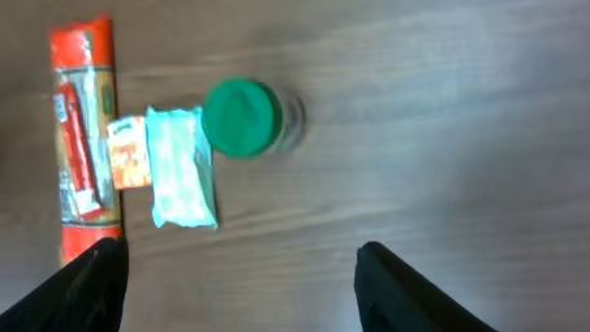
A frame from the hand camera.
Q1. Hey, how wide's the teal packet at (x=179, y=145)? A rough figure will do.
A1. 7 cm.

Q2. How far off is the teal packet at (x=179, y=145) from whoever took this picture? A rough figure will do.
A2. 44 cm.

